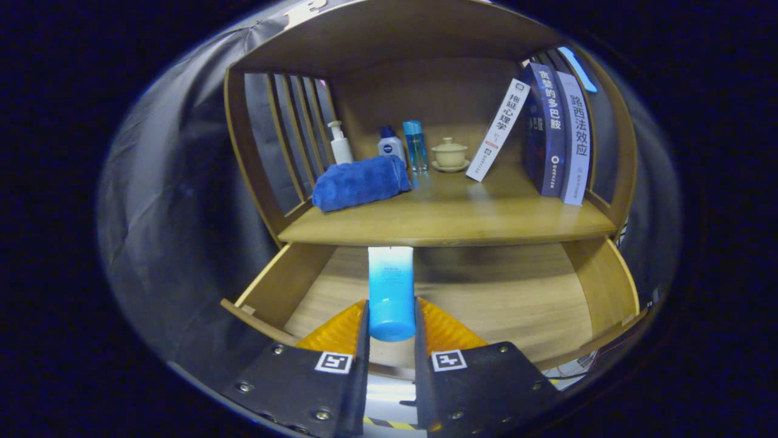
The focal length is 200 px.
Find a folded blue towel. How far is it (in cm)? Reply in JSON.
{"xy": [360, 181], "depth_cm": 31.5}
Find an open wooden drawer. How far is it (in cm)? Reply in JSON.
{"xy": [486, 304], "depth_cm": 24.2}
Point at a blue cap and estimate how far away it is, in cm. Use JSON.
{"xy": [388, 131], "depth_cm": 42.8}
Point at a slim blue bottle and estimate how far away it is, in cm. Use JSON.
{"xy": [414, 145], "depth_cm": 41.1}
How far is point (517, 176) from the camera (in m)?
0.355
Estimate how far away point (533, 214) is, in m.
0.226
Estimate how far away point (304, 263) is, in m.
0.325
